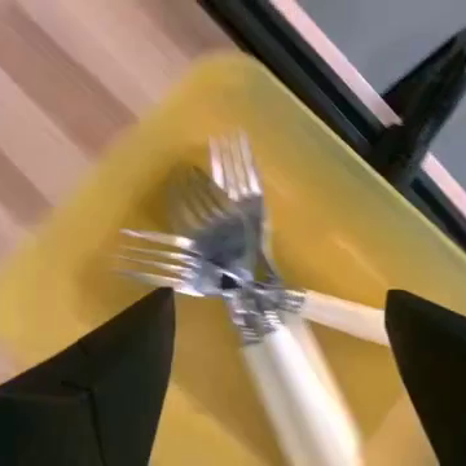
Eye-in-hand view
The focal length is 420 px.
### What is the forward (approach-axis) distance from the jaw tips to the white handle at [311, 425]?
5.4 cm

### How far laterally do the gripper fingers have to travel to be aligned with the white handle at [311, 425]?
1.7 cm right

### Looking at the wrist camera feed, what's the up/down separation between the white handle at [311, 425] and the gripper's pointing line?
9.7 cm down

